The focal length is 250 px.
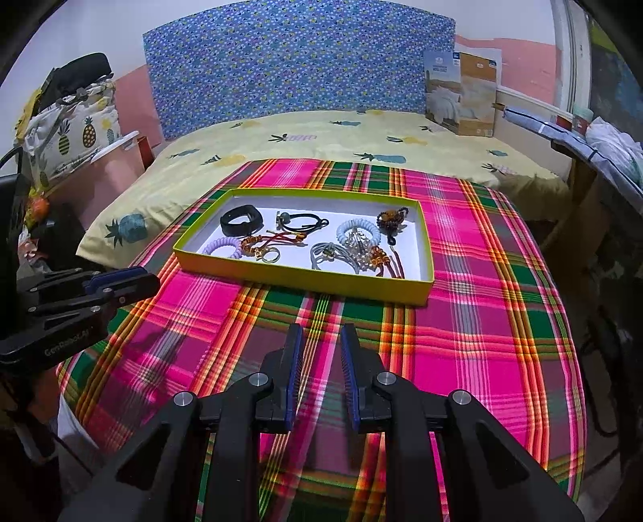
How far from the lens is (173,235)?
0.325 meters

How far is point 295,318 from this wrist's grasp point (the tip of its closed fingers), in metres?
0.095

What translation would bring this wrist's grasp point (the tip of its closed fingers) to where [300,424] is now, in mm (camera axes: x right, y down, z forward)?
(-15, 74, 22)

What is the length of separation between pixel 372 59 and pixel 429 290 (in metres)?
1.569

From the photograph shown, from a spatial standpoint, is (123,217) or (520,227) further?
(123,217)

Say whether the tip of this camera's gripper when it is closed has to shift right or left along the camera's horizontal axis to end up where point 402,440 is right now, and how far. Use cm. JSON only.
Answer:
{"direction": "right", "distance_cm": 2.0}

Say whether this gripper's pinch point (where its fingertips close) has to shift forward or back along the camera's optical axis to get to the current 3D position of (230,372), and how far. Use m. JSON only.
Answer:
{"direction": "forward", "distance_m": 0.052}

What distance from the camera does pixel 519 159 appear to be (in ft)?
2.764

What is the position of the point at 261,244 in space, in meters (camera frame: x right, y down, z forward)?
(-0.071, -0.030, 0.294)

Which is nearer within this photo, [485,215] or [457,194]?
[485,215]

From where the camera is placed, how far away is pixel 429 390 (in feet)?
0.535

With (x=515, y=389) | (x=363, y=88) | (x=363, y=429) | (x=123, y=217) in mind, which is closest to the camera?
(x=363, y=429)

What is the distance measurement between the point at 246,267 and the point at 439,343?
194mm

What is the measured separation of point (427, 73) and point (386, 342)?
5.612 ft

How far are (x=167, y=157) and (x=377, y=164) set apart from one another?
3.206ft

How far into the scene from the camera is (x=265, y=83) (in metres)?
1.119

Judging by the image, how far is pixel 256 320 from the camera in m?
0.220

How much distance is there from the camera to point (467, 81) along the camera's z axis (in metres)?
0.856

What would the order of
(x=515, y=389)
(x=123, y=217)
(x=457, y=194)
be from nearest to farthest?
(x=515, y=389) < (x=457, y=194) < (x=123, y=217)

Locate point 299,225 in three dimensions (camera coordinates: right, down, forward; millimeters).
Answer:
(-26, -58, 321)

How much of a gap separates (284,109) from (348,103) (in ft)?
1.291

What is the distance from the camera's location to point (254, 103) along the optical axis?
1.198m

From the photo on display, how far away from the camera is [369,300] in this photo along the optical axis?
0.231 m

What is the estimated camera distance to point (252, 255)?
280 millimetres

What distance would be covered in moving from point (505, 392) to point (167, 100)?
5.945 feet

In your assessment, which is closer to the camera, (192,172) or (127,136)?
(192,172)

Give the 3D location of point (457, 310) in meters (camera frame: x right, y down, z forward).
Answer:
(0.137, 0.041, 0.216)
